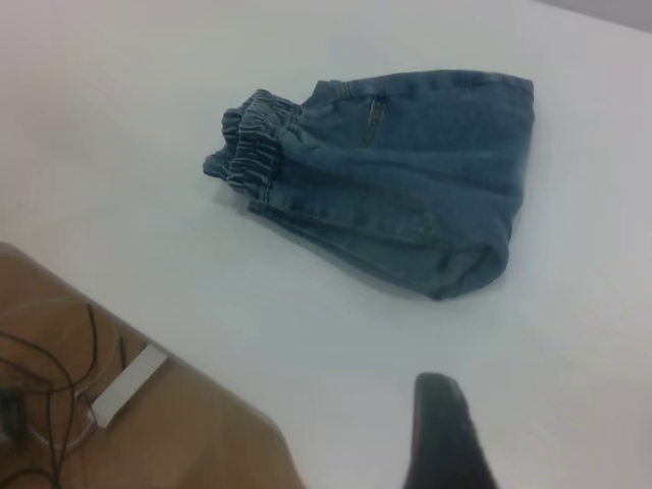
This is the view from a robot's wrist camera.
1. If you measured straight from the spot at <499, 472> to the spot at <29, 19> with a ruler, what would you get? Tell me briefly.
They're about 0.87 metres apart.
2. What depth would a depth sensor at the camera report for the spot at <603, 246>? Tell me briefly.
That's 0.50 metres.
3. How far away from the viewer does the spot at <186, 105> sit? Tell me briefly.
0.66 metres from the camera.
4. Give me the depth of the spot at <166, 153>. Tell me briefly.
Estimated at 0.62 metres.
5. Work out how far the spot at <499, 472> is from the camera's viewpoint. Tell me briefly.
0.09 metres.
